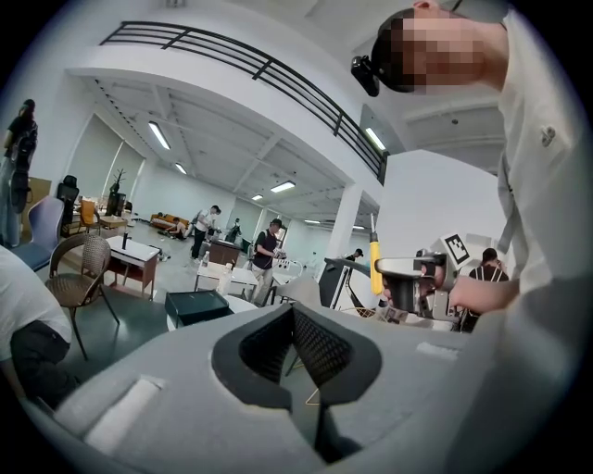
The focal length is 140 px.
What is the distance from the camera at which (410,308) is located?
0.672 ft

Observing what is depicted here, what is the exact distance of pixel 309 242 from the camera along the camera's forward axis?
17.499 feet

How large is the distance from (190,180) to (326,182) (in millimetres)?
5153

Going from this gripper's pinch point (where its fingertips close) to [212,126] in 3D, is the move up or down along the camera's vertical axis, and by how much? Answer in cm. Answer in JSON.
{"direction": "up", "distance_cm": 209.9}

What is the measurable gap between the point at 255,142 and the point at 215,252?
2.79 m

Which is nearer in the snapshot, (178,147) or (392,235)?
(392,235)

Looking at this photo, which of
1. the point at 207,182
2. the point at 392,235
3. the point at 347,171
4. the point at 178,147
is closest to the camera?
the point at 347,171

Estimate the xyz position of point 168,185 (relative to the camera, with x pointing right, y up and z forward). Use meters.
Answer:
(-4.888, 1.965, 4.205)

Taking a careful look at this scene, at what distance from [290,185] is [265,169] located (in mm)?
936

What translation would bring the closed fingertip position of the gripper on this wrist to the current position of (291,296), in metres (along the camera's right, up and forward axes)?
(-0.030, -0.542, 1.192)

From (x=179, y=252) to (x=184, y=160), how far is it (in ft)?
10.15

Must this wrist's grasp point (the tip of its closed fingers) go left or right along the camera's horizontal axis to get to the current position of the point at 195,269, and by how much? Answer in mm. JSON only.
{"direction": "left", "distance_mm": 2341}

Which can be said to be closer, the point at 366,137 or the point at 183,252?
the point at 366,137

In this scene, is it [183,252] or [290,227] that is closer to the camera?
[183,252]

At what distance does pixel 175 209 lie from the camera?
175.96 inches

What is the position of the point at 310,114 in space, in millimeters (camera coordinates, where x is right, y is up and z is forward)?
(277, 1963, 1830)

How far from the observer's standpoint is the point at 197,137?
7.953 ft

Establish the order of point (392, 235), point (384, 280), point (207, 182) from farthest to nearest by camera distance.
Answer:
1. point (207, 182)
2. point (392, 235)
3. point (384, 280)

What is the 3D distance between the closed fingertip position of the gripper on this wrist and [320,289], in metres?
1.73

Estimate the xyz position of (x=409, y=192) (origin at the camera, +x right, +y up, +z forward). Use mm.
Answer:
(2305, 877, 2270)

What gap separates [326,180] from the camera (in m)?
3.04

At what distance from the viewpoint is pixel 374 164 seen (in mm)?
2786

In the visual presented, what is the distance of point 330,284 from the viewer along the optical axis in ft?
5.17

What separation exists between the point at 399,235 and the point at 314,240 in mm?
3323

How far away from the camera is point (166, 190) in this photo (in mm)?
4193

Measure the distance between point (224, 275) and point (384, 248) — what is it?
2772 mm

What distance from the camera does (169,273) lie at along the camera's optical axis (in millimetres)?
2231
